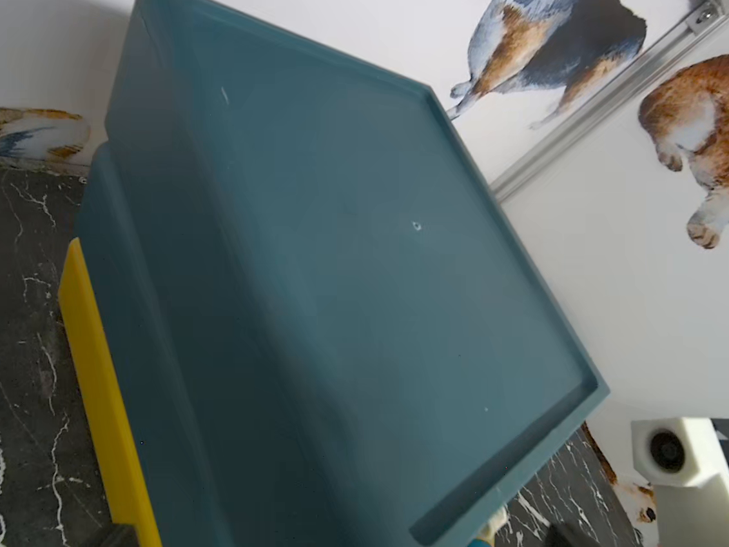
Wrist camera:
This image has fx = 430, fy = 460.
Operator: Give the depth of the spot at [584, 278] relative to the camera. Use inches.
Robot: Depth: 28.6 in.
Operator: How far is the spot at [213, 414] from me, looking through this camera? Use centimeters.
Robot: It's 15.0 cm away.
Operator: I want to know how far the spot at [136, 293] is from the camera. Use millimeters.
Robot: Roughly 184 mm.
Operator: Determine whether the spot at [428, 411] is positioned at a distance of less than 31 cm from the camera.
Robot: Yes.
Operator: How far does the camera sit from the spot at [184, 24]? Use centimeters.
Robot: It's 15.8 cm away.
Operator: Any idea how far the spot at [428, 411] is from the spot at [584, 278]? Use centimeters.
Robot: Approximately 67.5 cm.
